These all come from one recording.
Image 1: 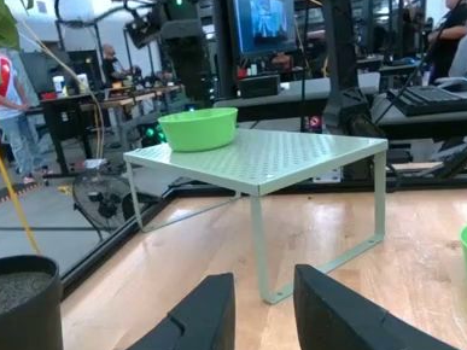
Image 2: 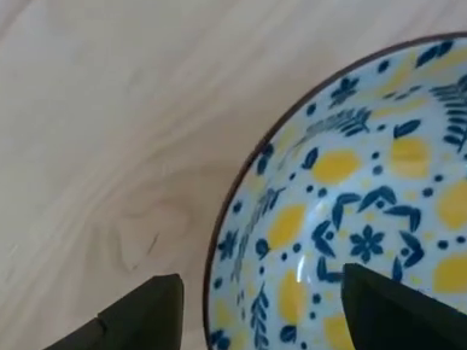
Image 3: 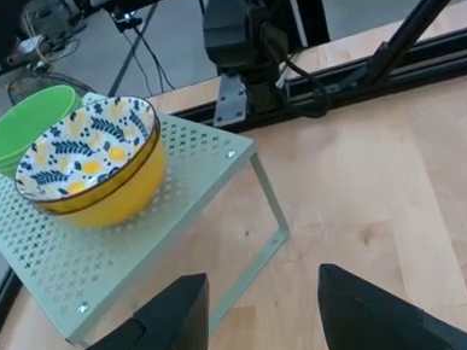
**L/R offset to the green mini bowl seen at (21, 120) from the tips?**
23.5 centimeters to the left

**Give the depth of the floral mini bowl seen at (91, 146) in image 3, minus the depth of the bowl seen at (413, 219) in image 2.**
19.8 centimeters

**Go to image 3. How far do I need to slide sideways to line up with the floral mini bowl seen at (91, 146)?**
12.7 centimeters to the left

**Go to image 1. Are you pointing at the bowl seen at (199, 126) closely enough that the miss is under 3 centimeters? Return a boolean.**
false

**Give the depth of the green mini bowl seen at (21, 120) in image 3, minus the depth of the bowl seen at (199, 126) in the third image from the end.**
-10.3 centimeters

